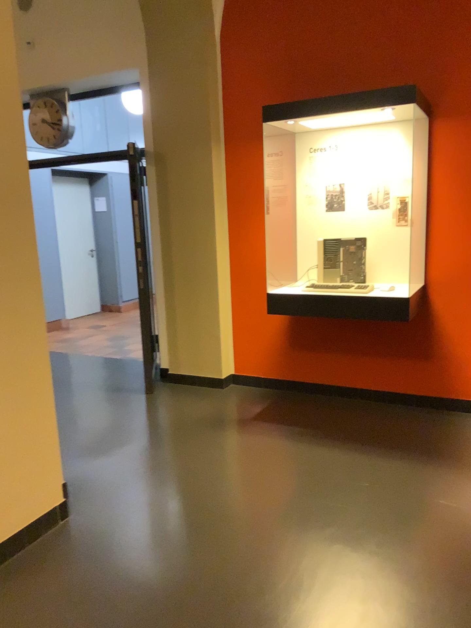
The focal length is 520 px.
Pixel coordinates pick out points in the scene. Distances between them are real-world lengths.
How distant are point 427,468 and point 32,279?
7.35 feet

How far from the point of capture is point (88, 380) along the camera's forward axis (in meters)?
4.66

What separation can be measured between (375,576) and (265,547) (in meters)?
0.47

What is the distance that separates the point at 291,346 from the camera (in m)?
4.16

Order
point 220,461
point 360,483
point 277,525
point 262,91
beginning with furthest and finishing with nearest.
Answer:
point 262,91, point 220,461, point 360,483, point 277,525

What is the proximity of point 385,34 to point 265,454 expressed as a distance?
9.21ft

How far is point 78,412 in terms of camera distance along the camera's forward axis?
3910 millimetres

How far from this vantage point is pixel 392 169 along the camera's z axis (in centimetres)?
353

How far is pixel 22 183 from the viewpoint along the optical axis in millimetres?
2266

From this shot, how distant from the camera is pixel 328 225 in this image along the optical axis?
3.82 m

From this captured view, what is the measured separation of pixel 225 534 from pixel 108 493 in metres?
0.74

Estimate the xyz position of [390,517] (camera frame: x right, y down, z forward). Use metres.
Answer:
(0.71, 0.97, 2.40)

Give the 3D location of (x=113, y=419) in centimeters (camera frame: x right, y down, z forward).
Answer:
(-87, 81, 375)

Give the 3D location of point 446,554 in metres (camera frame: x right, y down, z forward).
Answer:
(0.87, 1.02, 2.15)

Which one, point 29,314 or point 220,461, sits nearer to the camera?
point 29,314

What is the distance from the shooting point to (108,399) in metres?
4.15

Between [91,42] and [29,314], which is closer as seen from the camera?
[29,314]

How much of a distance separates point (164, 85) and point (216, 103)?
48 centimetres

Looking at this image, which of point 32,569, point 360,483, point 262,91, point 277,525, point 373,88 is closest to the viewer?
point 32,569

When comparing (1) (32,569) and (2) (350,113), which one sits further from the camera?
(2) (350,113)

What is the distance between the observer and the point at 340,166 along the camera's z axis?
3707 mm

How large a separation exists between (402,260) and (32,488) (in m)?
2.69

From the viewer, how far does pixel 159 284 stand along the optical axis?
4477mm
